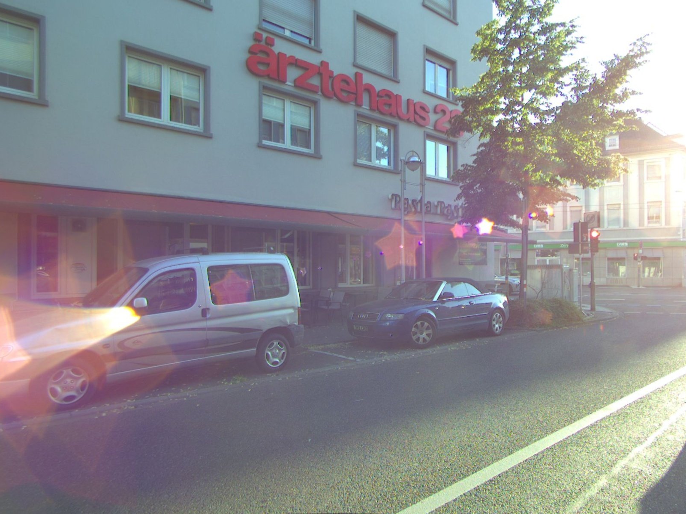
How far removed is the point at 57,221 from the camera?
339 inches

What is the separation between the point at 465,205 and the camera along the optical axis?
13.8 metres

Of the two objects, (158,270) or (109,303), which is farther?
(158,270)

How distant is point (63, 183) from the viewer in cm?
836

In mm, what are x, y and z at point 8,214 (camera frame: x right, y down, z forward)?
(-6344, -770, 7939)

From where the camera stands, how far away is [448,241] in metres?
16.5

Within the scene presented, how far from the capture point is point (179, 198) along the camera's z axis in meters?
9.51

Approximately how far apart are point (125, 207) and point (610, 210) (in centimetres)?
4166

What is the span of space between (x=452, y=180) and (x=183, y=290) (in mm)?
12956

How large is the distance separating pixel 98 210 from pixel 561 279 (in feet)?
43.6

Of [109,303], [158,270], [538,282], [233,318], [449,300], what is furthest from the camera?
[538,282]

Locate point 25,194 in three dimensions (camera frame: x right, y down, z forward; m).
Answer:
(-5.32, -1.00, 7.02)

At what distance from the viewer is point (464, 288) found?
9.92 metres

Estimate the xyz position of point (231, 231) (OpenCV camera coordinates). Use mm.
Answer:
(-2881, -635, 10852)

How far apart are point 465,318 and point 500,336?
3.18 feet

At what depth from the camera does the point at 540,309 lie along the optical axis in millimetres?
11649

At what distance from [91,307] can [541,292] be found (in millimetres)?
13441

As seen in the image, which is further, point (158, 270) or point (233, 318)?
point (233, 318)

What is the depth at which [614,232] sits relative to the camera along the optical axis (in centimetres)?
3785

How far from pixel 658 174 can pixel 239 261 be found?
42184mm

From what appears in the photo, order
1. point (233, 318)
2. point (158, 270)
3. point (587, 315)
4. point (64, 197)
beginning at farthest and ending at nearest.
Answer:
point (587, 315) > point (64, 197) > point (233, 318) > point (158, 270)

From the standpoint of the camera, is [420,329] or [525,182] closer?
[420,329]

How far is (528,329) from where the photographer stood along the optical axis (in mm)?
10588
